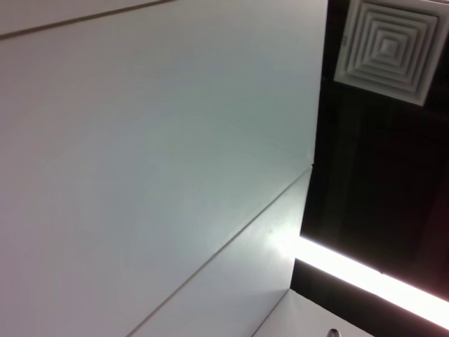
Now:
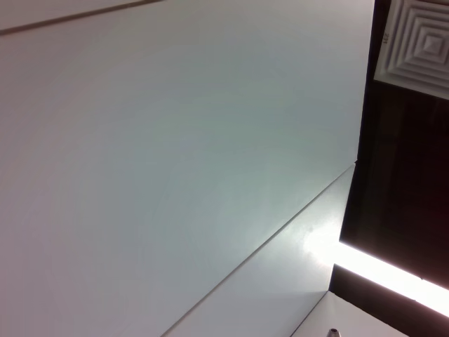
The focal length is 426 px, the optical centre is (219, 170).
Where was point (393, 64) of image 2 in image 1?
[352, 65]
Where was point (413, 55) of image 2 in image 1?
[371, 57]
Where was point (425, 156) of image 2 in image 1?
[383, 155]
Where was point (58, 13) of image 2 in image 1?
[7, 27]
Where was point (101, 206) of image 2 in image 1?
[55, 216]
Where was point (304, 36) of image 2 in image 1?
[258, 44]
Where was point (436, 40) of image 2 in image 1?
[392, 43]
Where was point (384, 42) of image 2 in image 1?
[343, 44]
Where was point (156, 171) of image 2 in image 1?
[112, 180]
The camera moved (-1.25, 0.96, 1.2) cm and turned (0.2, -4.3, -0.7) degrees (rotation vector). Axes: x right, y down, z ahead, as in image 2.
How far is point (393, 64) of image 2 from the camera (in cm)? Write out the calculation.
Same point in image 1: (352, 65)
Lens distortion: small
Without the rotation = (352, 65) rotated by (-0.2, 4.3, 0.7) degrees = (389, 66)
Parallax in x = 389 - 393 = -4 px, too small to triangulate
Depth ≈ 239.8 cm
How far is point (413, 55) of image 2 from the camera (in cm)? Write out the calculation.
Same point in image 1: (371, 57)
Lens distortion: small
Without the rotation = (371, 57) rotated by (-0.2, 4.3, 0.7) degrees = (409, 57)
Parallax in x = 409 - 413 = -4 px, too small to triangulate
Depth ≈ 232.8 cm
